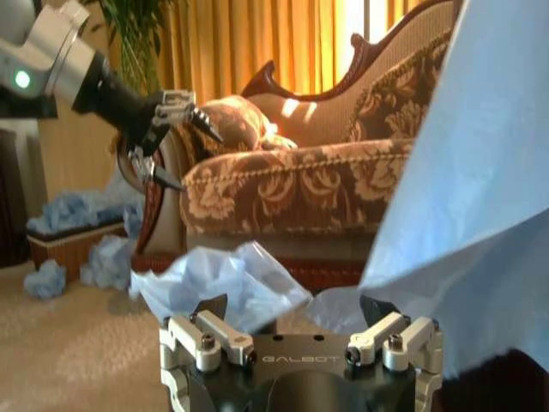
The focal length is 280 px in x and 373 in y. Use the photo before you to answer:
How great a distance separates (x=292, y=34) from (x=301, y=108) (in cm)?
89.7

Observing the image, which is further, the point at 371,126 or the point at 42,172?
the point at 42,172

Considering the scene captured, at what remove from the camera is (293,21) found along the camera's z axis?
2407 mm

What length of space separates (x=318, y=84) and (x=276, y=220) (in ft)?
5.62

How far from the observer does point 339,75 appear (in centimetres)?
233.2

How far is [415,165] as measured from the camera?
0.27 metres

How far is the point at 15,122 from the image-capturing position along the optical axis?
2017mm

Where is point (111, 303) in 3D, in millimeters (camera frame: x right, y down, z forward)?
(-741, 308, 1243)

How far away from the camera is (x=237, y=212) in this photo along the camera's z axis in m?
1.00

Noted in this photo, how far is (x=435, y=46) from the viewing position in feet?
4.69

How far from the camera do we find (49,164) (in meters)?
2.20

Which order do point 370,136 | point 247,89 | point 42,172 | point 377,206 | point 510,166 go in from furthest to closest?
point 42,172
point 247,89
point 370,136
point 377,206
point 510,166

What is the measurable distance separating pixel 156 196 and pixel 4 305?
2.808 feet

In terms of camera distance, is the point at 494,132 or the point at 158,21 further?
the point at 158,21

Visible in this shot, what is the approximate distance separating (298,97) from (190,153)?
3.164ft

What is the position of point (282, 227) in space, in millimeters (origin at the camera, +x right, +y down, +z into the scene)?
(19, 40, 972)

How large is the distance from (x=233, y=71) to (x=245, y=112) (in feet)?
4.76

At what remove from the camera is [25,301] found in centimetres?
129.7

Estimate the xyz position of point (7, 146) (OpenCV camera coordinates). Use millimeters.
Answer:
(-1879, -341, 1931)

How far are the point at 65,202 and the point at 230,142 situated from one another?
1094 millimetres

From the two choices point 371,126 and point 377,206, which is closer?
point 377,206

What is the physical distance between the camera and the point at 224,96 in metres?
2.70

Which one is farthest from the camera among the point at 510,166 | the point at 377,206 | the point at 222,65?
the point at 222,65
